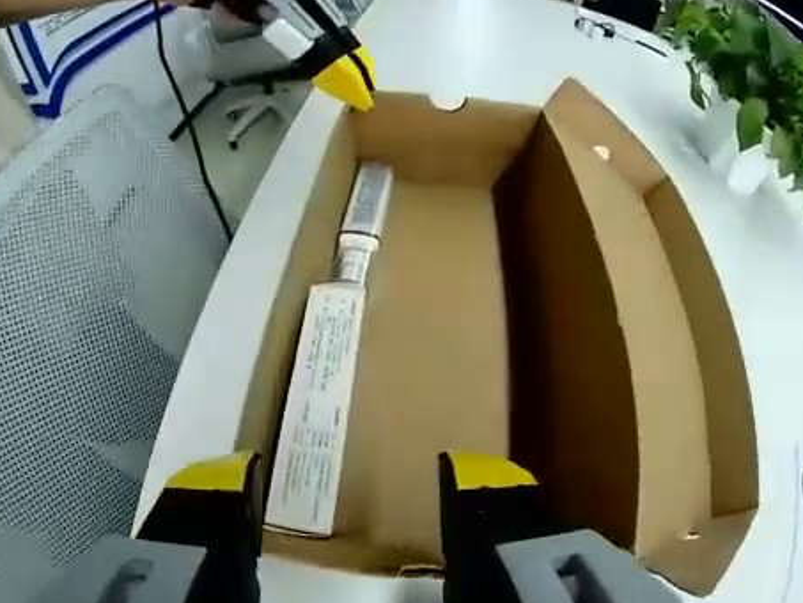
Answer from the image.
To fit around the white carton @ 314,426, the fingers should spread 2.7 cm.
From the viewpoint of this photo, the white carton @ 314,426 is 14.7 cm away.
